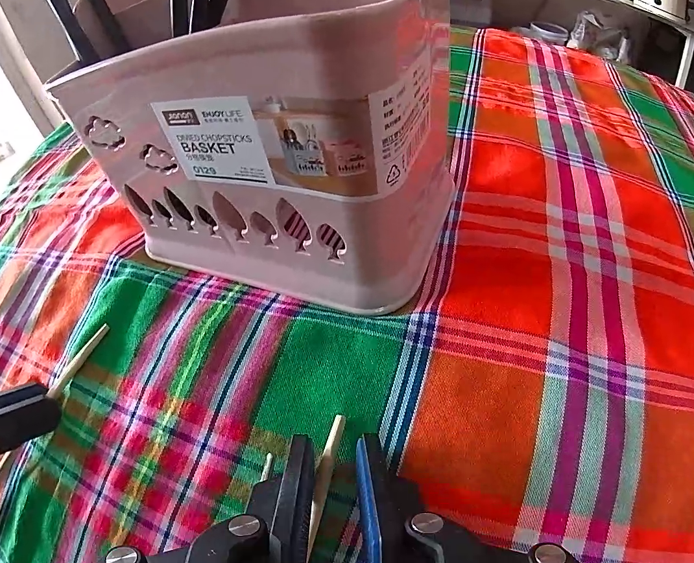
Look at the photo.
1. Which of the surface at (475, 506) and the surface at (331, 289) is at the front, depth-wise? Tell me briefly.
Looks like the surface at (475, 506).
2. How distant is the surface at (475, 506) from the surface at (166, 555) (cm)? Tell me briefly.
Approximately 9 centimetres.
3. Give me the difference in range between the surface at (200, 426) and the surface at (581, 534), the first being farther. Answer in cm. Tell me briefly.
The gap is 4 centimetres.
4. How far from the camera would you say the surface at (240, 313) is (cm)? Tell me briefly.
Depth: 16 centimetres.
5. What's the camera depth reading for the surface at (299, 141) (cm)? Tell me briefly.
Approximately 10 centimetres.
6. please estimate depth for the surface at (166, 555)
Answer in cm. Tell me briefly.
The camera is 6 centimetres from the surface at (166, 555).
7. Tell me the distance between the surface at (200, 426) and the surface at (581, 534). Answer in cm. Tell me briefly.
Estimated: 14 centimetres.
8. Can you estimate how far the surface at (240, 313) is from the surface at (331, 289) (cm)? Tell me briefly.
Straight line: 4 centimetres.
